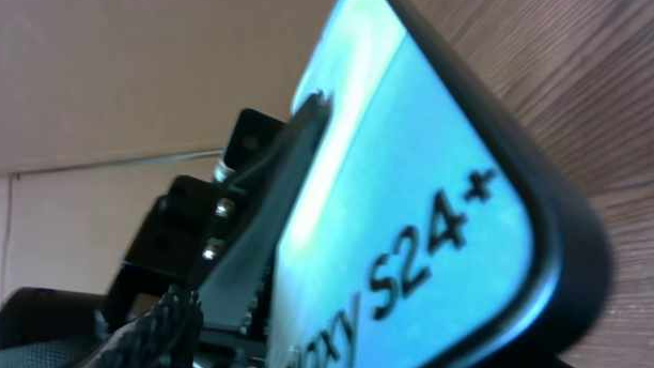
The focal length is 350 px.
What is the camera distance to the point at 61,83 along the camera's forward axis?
0.537 meters

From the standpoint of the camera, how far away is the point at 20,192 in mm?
815

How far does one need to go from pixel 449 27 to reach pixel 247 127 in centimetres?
31.0

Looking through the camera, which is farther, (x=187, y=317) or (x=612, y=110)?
(x=612, y=110)

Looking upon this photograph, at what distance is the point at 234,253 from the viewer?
122 mm

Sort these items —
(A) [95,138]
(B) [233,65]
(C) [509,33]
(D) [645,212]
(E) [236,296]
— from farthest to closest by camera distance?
1. (A) [95,138]
2. (B) [233,65]
3. (C) [509,33]
4. (D) [645,212]
5. (E) [236,296]

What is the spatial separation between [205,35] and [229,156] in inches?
16.16

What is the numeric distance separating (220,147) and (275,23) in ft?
1.616

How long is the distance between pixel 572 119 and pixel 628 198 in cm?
7.6

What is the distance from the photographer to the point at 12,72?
0.489 metres

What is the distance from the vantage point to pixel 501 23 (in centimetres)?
33.7

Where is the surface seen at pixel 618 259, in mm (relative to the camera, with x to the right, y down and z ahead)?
(236, 61, 279)

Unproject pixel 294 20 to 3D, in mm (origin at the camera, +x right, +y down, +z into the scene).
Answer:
(-51, -253, 537)

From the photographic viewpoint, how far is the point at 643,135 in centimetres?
25.1

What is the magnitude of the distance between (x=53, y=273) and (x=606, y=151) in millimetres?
1005

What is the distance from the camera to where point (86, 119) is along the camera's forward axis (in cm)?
65.5

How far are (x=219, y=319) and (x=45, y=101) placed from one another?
0.652 metres

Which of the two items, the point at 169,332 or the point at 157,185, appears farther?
the point at 157,185

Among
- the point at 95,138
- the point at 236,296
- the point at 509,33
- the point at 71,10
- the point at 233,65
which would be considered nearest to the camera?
the point at 236,296

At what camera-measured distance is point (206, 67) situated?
594mm

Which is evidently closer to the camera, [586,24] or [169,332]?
[169,332]

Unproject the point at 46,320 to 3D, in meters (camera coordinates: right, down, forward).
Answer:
(-0.135, 0.065, 0.165)

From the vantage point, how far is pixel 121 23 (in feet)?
1.490
